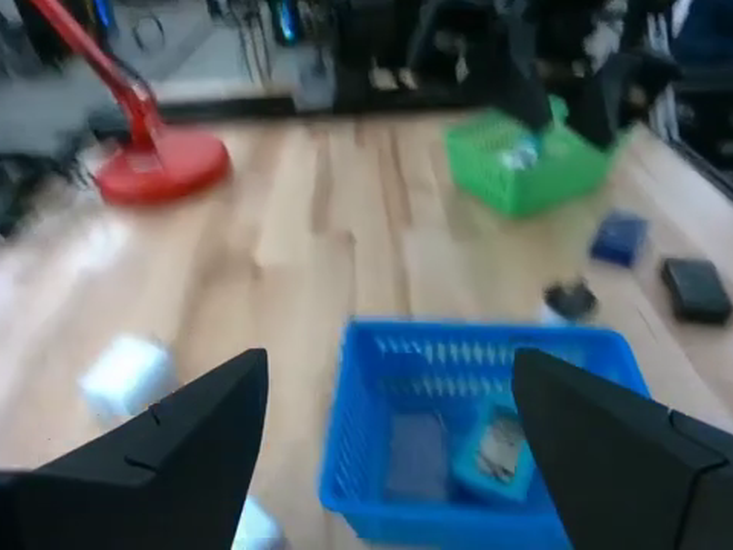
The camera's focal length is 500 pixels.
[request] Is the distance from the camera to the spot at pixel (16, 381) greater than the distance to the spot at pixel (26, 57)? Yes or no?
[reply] no
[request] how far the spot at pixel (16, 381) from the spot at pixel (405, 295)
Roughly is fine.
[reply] The straight-line distance between the spot at pixel (16, 381) and the spot at pixel (405, 295) is 11 inches.
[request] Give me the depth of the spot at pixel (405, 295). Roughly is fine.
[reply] Seen from the camera, the spot at pixel (405, 295) lies at a depth of 15 inches.
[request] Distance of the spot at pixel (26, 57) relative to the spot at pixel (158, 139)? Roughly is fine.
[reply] The distance of the spot at pixel (158, 139) from the spot at pixel (26, 57) is about 167 inches.
